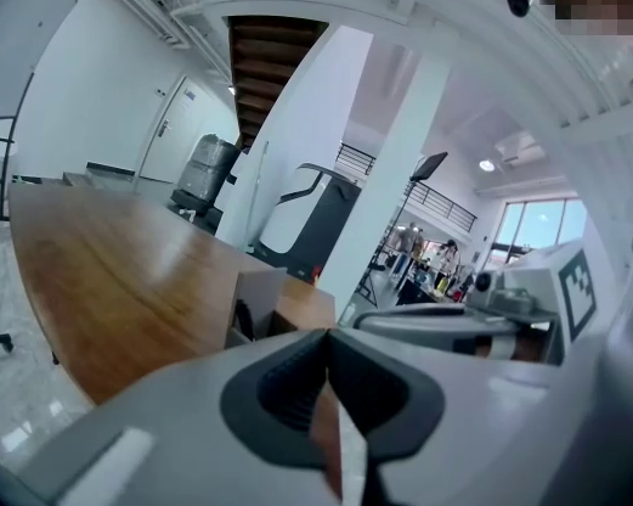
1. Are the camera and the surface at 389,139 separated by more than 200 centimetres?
Nope.
